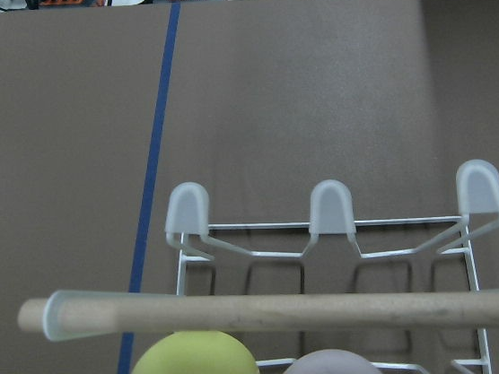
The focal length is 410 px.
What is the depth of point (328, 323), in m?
0.16
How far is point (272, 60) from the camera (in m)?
0.40
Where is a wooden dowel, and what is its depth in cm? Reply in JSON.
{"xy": [135, 313], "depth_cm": 16.7}
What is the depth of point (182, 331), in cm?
16.7
